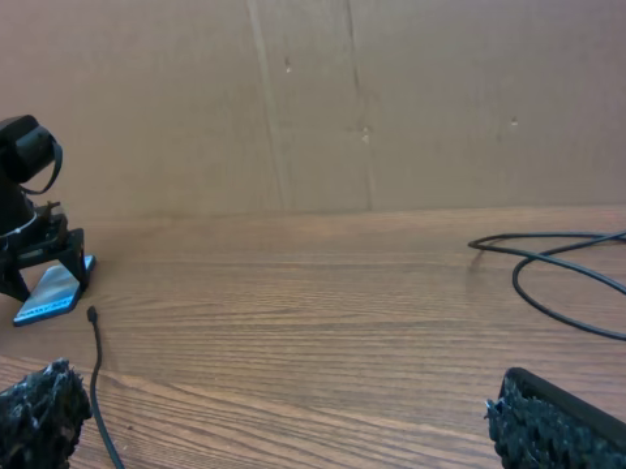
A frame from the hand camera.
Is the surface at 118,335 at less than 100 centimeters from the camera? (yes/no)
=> Yes.
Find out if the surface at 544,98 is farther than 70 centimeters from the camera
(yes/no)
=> No.
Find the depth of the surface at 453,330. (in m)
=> 0.382 meters.
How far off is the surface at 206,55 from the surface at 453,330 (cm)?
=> 52.9 centimeters.
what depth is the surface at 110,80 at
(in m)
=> 0.720 meters.
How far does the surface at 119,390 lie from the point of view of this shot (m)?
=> 0.382 meters.
